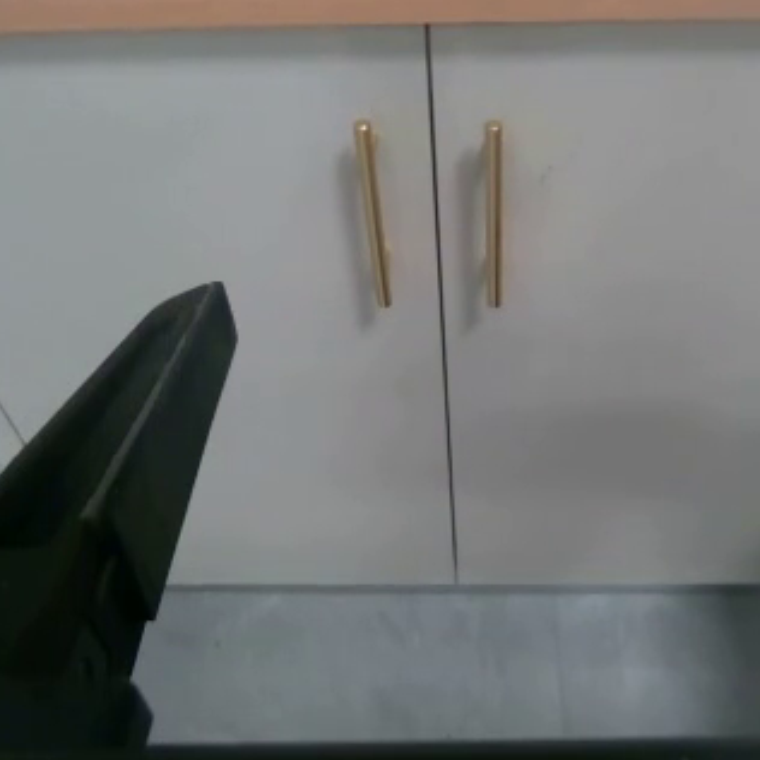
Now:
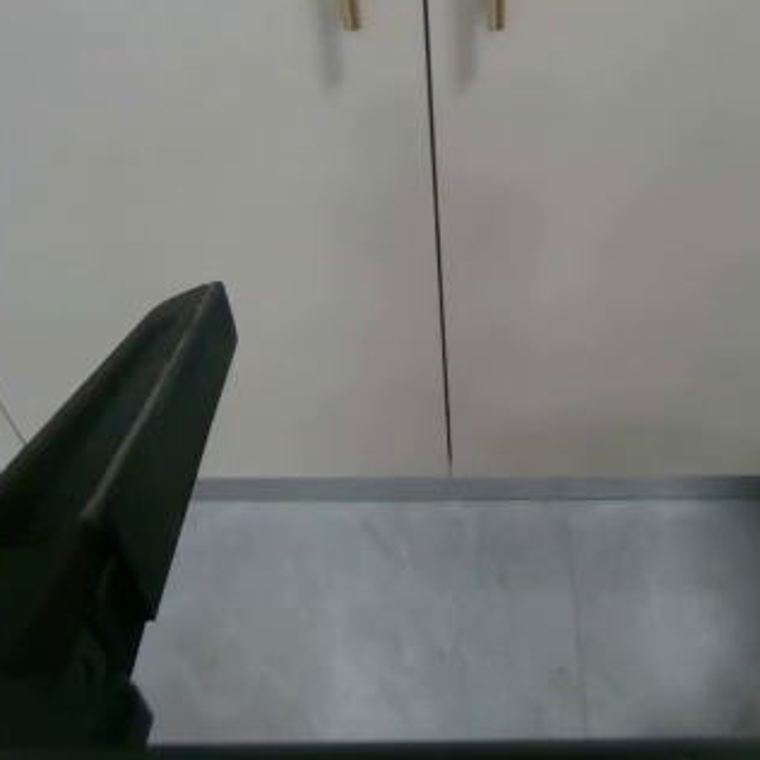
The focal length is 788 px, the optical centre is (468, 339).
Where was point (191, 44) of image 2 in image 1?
[256, 301]
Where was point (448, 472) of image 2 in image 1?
[454, 578]
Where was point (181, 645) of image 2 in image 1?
[222, 726]
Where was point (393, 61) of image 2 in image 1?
[414, 311]
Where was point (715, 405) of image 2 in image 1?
[679, 534]
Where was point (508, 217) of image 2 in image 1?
[505, 409]
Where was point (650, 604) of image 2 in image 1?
[626, 689]
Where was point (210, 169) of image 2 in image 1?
[266, 378]
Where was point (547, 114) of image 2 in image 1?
[535, 344]
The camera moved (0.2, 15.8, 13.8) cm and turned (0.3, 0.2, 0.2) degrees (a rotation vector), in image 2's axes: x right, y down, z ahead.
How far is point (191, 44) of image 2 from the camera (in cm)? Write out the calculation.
Same point in image 1: (256, 301)
Lens distortion: small
Without the rotation = (256, 301) rotated by (-0.3, -0.2, -0.2) degrees = (253, 306)
Disparity in y = 306 - 44 = 262 px
Pixels from centre = 306 - 339 = -33 px
Depth = (focal length * move down - pixels from centre * move ahead) / disparity = (788 * 15.8 - (-33) * 13.8) / 262 = (12450.4 - (-455.4)) / 262 = 12905.8 / 262 = 49.3 cm
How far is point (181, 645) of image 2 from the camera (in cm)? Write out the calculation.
Same point in image 1: (222, 726)
Lens distortion: small
Without the rotation = (222, 726) rotated by (-0.3, -0.2, -0.2) degrees = (220, 732)
Disparity in y = 732 - 645 = 87 px
Pixels from centre = 732 - 339 = 393 px
Depth = (focal length * move down - pixels from centre * move ahead) / disparity = (788 * 15.8 - 393 * 13.8) / 87 = (12450.4 - 5423.4) / 87 = 7027 / 87 = 80.8 cm
